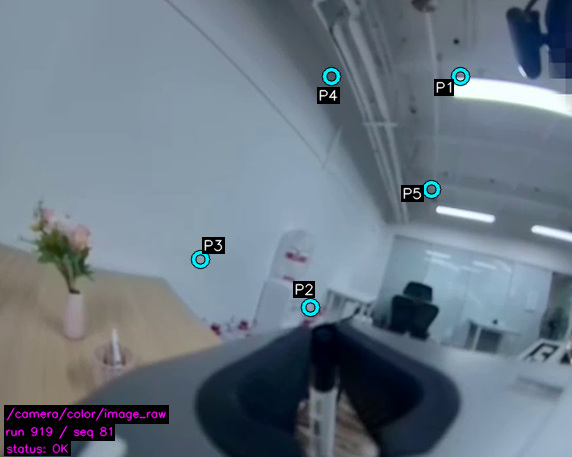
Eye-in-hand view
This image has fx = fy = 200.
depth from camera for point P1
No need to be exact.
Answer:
1.0 meters
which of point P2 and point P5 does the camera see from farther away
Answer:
point P5
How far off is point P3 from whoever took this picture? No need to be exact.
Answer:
1.3 meters
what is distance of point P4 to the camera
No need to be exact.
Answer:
2.0 meters
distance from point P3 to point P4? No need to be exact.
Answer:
2.4 meters
